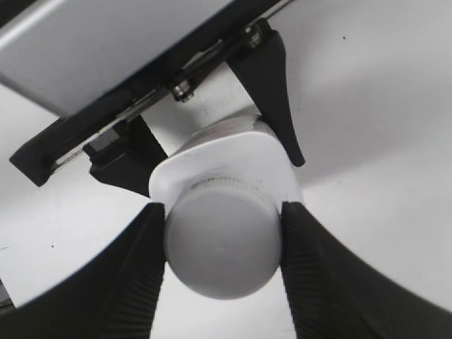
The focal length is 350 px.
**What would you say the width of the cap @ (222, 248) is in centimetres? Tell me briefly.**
Around 3.3 cm, I'd say.

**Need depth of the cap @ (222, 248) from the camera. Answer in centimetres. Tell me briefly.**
Depth: 9.8 cm.

